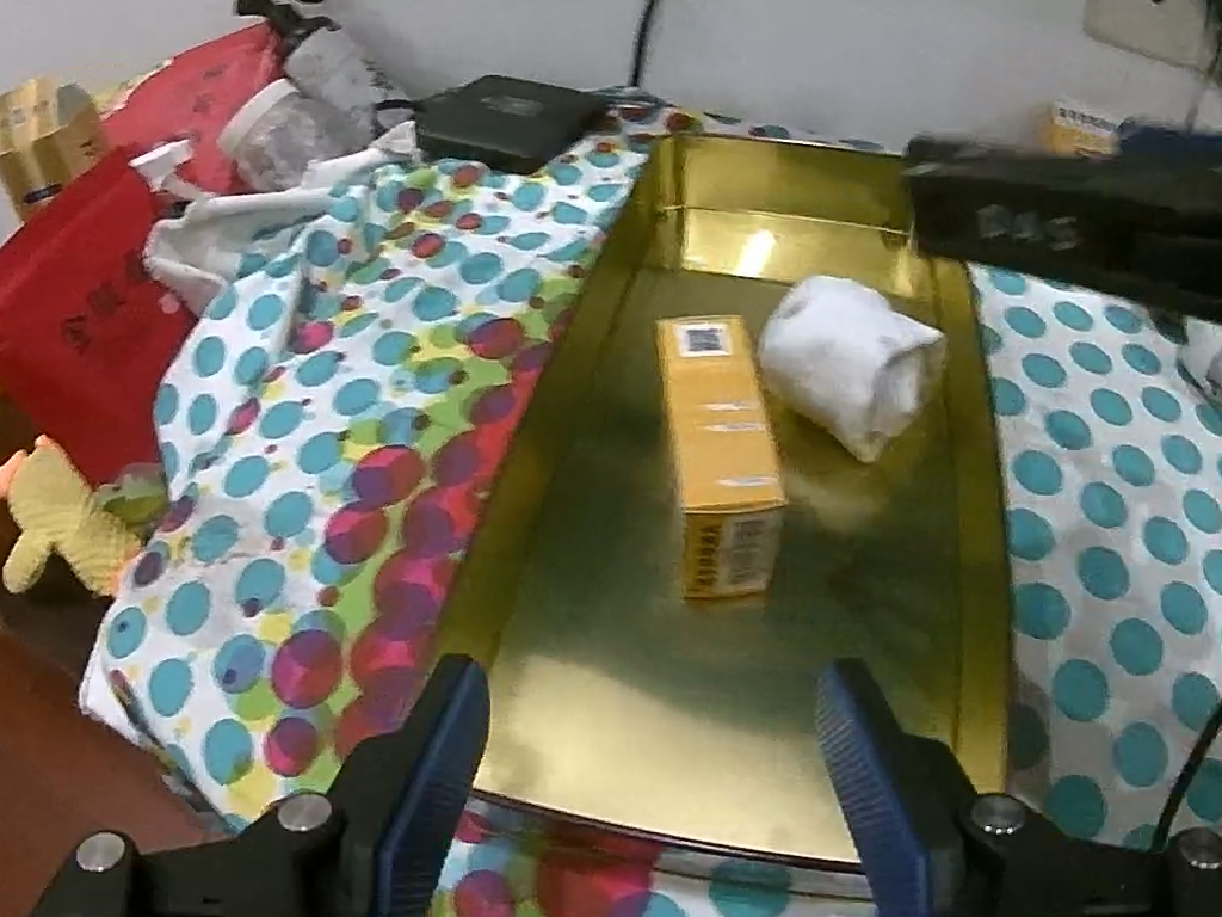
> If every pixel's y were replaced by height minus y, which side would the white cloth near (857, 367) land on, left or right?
right
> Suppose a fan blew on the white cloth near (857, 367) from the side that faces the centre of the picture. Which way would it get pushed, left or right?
right
